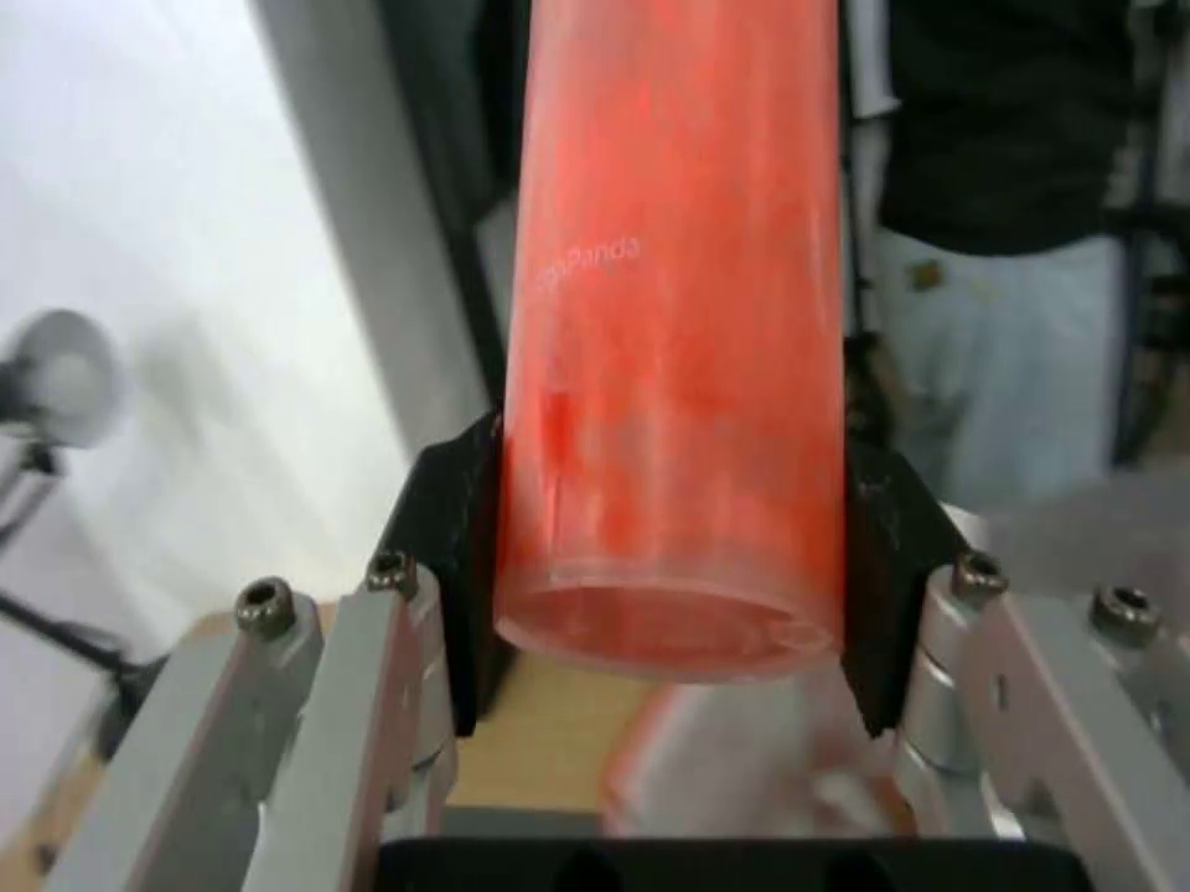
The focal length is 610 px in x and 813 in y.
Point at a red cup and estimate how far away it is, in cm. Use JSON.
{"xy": [674, 347], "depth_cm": 9.1}
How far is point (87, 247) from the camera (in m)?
0.778
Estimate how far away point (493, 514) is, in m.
0.107
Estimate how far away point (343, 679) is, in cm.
6.6
